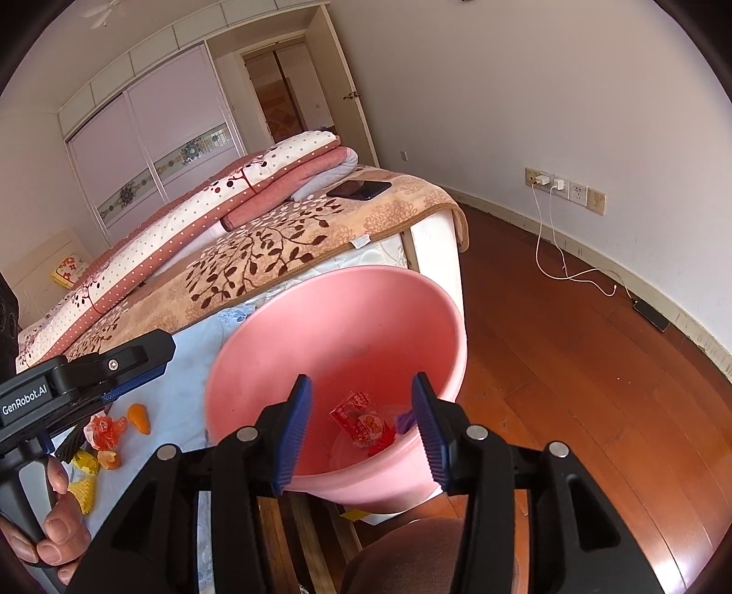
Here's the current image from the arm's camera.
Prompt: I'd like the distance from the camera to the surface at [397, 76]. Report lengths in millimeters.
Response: Looks like 1428 mm.

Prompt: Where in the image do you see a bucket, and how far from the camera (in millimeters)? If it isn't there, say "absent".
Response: [339, 329], 329 mm

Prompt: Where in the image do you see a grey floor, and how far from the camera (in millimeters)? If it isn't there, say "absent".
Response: absent

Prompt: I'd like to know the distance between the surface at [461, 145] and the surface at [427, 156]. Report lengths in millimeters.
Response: Around 418 mm, point to point.

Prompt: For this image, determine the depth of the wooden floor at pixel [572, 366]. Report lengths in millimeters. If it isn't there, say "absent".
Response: Maybe 616 mm.

